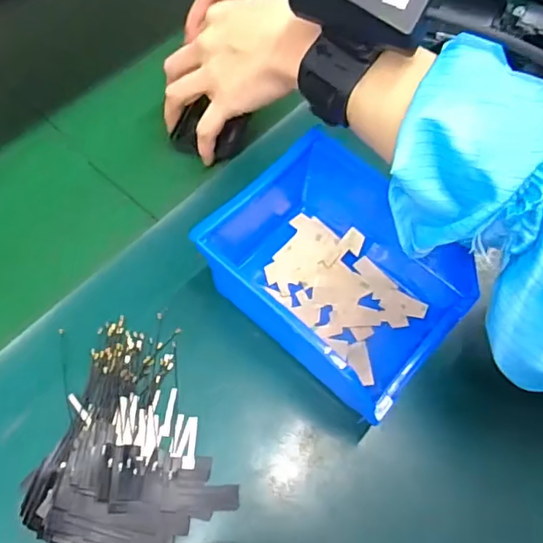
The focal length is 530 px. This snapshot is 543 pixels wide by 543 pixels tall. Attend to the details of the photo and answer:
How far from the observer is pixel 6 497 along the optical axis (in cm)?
29.3

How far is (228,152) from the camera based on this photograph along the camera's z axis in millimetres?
411

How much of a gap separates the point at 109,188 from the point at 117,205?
1.5 cm

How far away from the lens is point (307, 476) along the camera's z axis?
319 mm

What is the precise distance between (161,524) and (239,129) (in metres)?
0.277

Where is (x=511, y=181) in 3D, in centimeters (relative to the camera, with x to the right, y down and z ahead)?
(9.7, -3.6, 21.6)

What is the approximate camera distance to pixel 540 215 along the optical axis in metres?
0.224

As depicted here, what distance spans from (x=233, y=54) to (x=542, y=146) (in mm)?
205

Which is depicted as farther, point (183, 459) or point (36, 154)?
point (36, 154)

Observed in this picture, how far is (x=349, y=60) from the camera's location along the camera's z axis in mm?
278

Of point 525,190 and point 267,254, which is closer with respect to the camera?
point 525,190

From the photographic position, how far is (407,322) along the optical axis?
34.4cm

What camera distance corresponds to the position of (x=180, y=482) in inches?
11.75

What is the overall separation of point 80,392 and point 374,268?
0.202m

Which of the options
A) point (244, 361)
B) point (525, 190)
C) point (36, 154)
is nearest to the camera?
point (525, 190)

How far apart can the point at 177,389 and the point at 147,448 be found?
38 millimetres

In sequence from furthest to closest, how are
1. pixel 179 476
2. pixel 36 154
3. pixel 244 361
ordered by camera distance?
pixel 36 154 > pixel 244 361 > pixel 179 476

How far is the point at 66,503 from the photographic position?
0.905 ft

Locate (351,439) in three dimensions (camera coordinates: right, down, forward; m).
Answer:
(0.048, 0.101, 0.321)

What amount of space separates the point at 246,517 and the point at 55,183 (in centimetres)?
27.1

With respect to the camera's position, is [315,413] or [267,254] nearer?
[315,413]

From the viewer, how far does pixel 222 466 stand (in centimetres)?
31.2

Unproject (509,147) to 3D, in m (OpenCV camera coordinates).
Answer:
(0.096, -0.050, 0.215)
